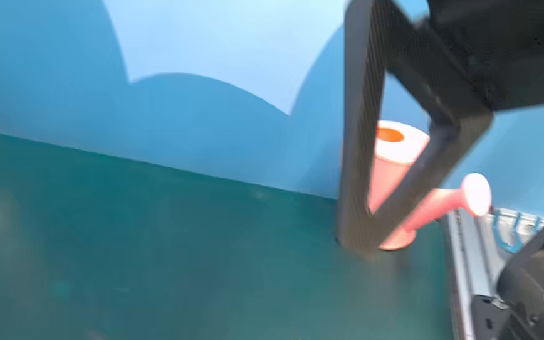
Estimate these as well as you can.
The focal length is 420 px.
Operator: Range to the point at (202, 226)? (Unit: m)
Robot: 0.520m
Operator: Compared with the point at (516, 315), is the point at (175, 90) closer to the camera? Write 1 for yes and 0 for no.
Robot: 0
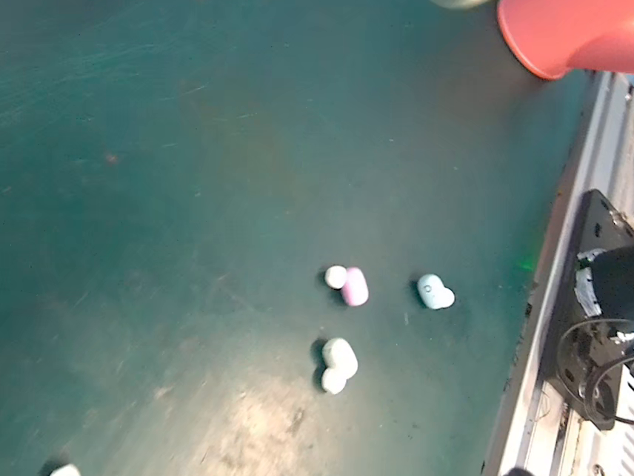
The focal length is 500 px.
Operator: Range to the point at (614, 118)? (Unit: m)
Robot: 0.566m
Operator: Compared with the point at (452, 431), is the point at (116, 339) closer to the camera? Write 1 for yes and 0 for no.
Robot: 1
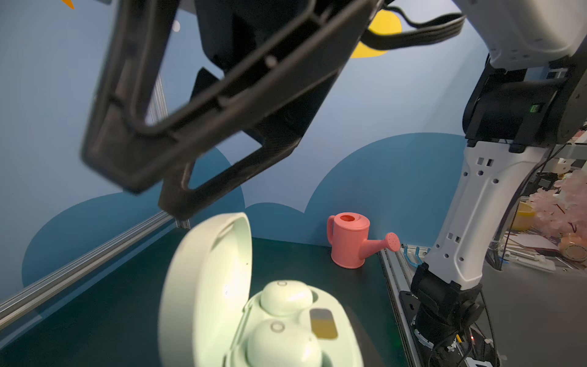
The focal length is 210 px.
Operator: Range to the point at (401, 215)? (Unit: m)
Robot: 0.600m
Operator: Compared with the point at (431, 210), is the point at (55, 95) closer to the camera? Write 1 for yes and 0 for no.
Robot: 1
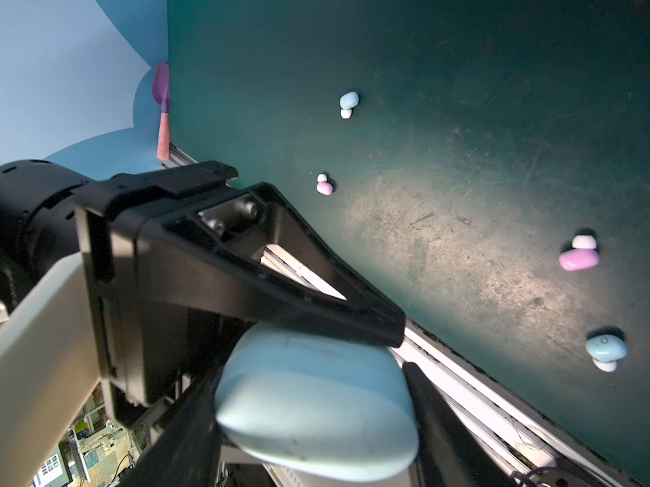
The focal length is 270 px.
Operator: Range to the point at (521, 268)? (Unit: m)
Robot: 0.253m
Operator: Compared with the point at (611, 107), is the point at (526, 414) closer to the camera? Write 1 for yes and 0 for no.
Robot: 0
